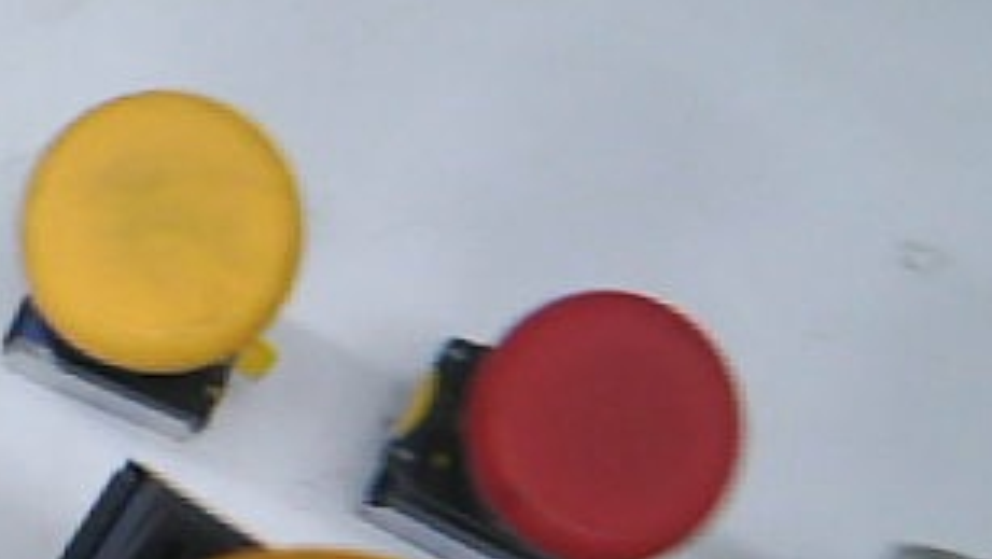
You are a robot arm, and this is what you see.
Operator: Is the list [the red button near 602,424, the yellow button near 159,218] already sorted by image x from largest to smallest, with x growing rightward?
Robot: yes
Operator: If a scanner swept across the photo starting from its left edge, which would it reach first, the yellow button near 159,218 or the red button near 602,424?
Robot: the yellow button
